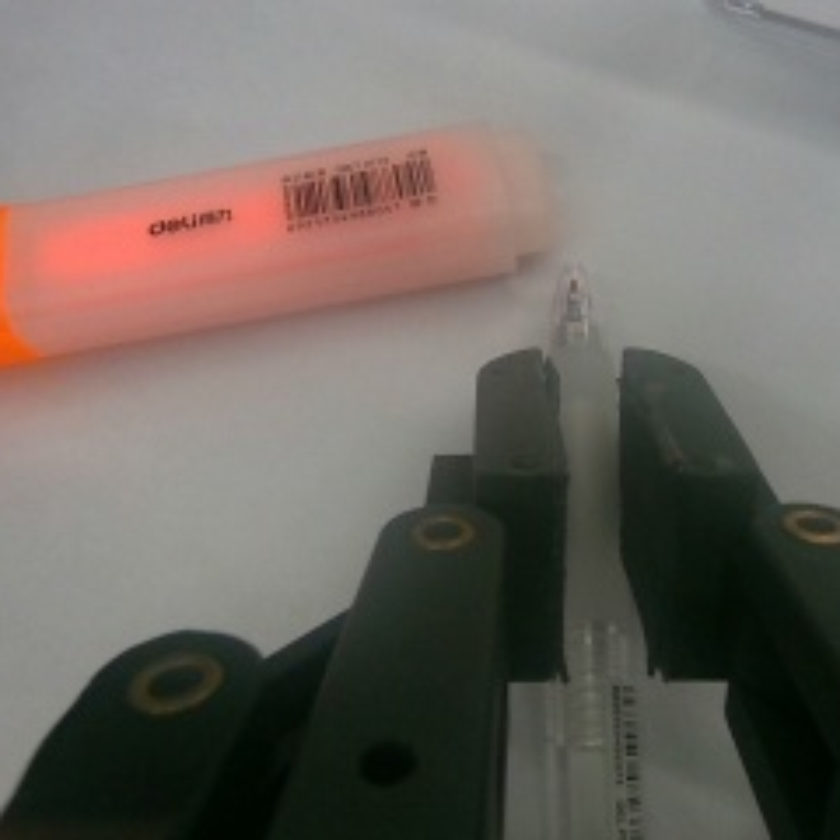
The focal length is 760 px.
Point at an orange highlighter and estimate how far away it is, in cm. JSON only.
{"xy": [12, 285], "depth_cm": 11.0}
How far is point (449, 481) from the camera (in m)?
0.089
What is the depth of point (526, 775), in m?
0.083
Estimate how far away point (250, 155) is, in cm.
13.7
